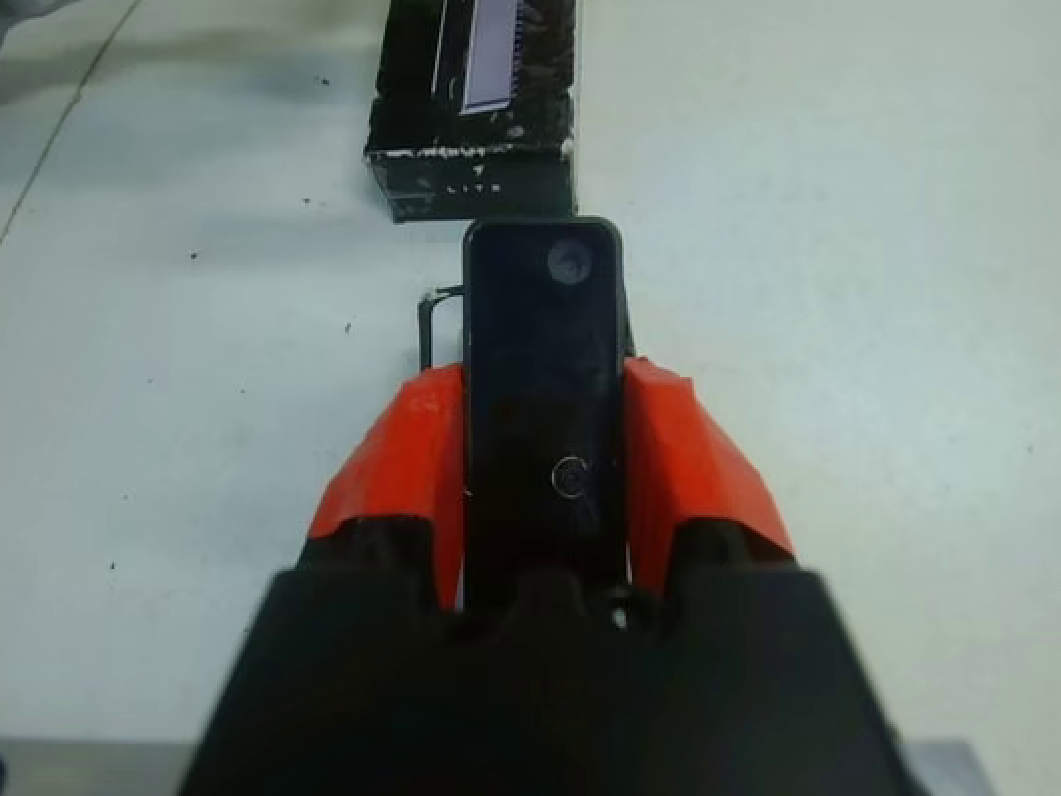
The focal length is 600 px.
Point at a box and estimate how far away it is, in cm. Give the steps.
Position in the image: (473, 104)
Edge pixels: (380, 67), (575, 68)
Size in pixels = √((575 - 380)² + (68 - 67)²) = 195 px
Physical size ≈ 5.5 cm
Distance = focal length × physical size / size in pixels = 600 × 5.5 / 195 = 16.9 cm
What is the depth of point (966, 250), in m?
0.156
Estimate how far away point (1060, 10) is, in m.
0.183
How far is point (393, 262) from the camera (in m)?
0.170
